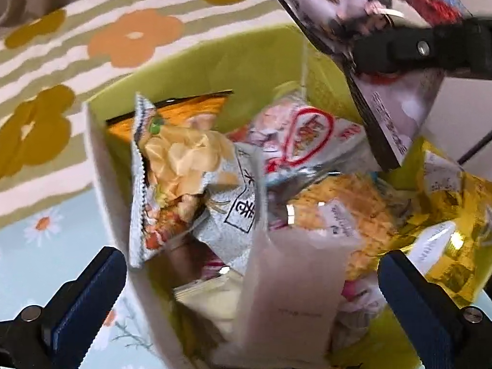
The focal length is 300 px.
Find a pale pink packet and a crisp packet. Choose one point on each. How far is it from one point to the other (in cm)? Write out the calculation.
Pale pink packet: pixel (295, 274), depth ≈ 18.1 cm
Crisp packet: pixel (184, 172), depth ≈ 18.1 cm
Gap in the image plane ≈ 9.6 cm
Depth gap = 18.1 - 18.1 = 0.0 cm
Distance = sqrt(gap in the image plane^2 + depth gap^2) = sqrt(9.6^2 + 0.0^2) = 9.6 cm
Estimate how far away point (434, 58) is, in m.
0.10
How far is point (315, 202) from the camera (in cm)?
22.8
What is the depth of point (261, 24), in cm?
80.2
